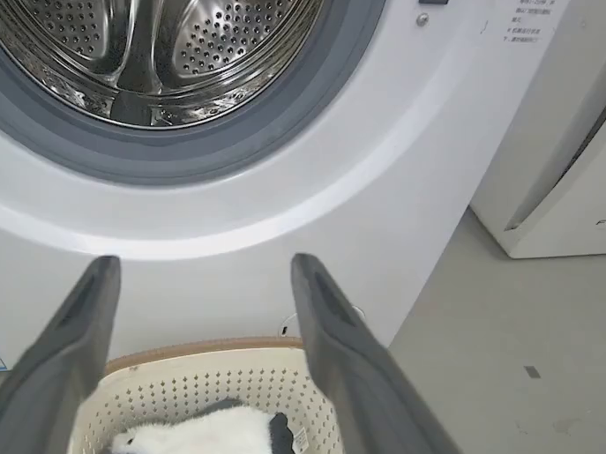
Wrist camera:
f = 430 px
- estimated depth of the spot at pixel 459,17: 14.1 in
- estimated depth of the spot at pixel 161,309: 19.0 in
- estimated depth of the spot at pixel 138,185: 15.4 in
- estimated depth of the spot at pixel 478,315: 30.4 in
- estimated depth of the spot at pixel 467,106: 15.5 in
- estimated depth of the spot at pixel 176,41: 26.7 in
